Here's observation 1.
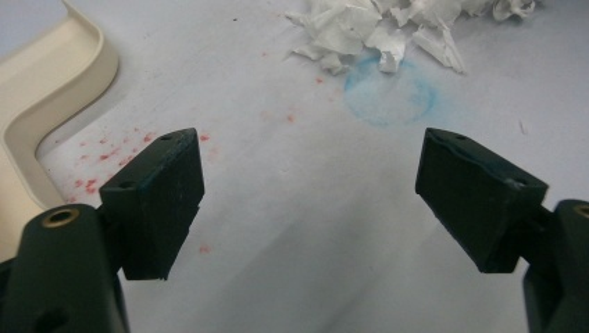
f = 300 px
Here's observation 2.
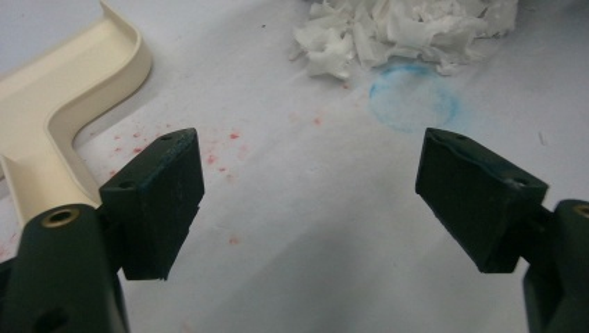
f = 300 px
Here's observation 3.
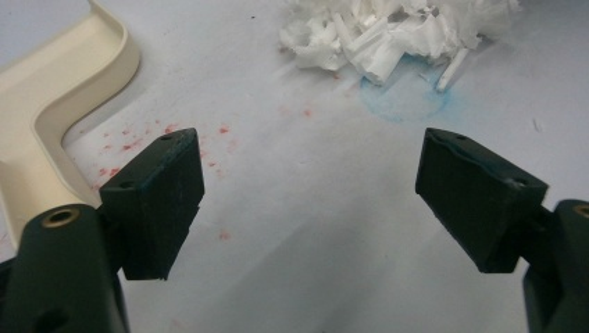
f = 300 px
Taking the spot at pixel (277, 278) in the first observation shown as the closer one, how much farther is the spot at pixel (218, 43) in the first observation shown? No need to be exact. about 8 cm
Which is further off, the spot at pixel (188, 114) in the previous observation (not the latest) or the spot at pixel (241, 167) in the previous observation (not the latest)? the spot at pixel (188, 114) in the previous observation (not the latest)
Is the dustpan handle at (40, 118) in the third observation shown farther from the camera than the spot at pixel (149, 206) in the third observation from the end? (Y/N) Y
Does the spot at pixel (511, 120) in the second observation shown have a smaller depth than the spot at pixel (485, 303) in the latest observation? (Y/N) N
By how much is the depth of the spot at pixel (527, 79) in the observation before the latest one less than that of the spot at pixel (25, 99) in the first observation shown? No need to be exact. 3 cm
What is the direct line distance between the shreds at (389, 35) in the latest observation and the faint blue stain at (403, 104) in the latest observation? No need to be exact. about 5 cm
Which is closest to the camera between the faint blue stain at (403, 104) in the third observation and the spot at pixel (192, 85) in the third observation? the faint blue stain at (403, 104) in the third observation
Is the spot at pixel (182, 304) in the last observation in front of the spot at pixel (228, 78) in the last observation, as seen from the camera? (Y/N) Y
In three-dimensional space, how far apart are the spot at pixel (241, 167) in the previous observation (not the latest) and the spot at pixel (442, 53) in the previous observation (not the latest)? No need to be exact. about 13 cm
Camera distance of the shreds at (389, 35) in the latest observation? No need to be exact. about 17 cm
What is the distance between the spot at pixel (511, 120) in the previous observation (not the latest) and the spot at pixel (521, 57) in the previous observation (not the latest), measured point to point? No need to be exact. about 5 cm
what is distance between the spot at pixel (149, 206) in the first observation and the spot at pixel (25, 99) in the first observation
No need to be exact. about 19 cm
